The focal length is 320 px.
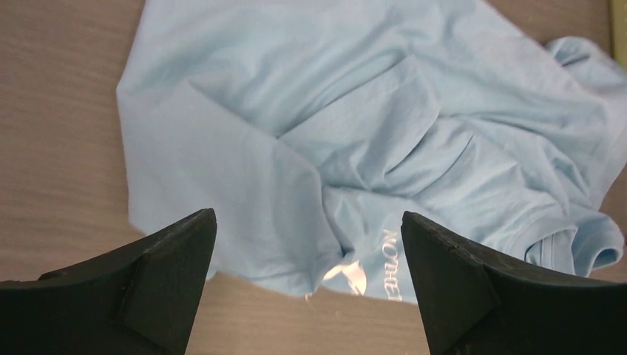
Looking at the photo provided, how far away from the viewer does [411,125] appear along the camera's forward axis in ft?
1.065

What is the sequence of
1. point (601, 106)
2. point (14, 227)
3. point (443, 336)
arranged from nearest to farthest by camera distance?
point (443, 336)
point (14, 227)
point (601, 106)

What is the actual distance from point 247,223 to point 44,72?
0.685 ft

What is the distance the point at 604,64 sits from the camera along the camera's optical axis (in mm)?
376

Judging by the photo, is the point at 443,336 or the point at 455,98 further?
the point at 455,98

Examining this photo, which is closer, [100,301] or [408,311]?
[100,301]

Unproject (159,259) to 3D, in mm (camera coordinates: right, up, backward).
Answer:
(-46, -24, -95)

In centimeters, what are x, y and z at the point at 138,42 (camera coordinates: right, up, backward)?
(-15.1, 11.7, -27.4)

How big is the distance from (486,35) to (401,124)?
126mm

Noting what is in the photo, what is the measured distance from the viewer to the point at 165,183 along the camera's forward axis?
27.2 centimetres

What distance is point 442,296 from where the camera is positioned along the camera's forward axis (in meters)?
0.104

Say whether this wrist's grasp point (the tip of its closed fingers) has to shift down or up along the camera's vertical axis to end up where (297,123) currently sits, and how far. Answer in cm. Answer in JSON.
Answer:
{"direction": "up", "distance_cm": 7.1}

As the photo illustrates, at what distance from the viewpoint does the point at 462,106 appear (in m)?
0.323

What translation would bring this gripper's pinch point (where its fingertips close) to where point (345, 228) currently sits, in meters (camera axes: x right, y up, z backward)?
(0.034, -0.031, -0.163)

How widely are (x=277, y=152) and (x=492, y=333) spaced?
238 millimetres

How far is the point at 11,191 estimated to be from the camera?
0.839ft

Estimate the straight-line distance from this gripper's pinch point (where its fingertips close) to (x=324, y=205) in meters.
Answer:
0.158

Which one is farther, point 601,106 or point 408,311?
point 601,106

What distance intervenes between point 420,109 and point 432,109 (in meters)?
0.012

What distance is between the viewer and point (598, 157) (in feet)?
1.254

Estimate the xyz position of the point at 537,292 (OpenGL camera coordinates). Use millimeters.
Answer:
(42, -22, -60)

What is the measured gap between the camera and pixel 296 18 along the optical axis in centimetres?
30.5

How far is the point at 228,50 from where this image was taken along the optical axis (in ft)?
0.957

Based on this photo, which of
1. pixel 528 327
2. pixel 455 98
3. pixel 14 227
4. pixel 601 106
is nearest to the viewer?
pixel 528 327

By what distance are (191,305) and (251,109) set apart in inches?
8.16

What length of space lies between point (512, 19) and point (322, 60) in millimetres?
230

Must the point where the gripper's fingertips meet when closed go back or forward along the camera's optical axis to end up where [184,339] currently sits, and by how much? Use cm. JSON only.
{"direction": "back", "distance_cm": 3.5}
